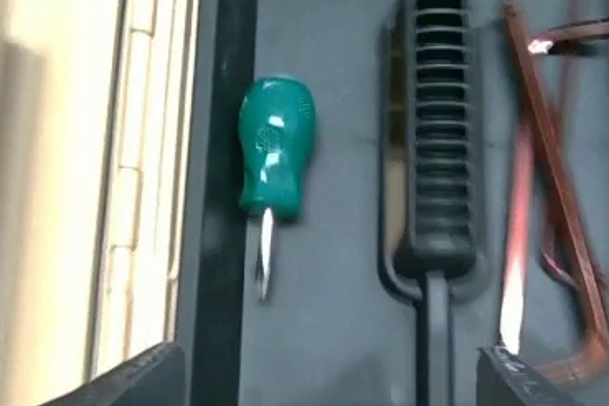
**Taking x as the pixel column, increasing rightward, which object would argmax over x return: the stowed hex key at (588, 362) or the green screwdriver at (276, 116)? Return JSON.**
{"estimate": "the stowed hex key"}

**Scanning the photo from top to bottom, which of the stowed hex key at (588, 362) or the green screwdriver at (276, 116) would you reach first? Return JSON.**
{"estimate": "the green screwdriver"}

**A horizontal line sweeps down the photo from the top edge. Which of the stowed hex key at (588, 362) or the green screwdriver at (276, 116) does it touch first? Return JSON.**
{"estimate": "the green screwdriver"}

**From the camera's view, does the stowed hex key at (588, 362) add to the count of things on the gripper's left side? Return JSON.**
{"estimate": "no"}

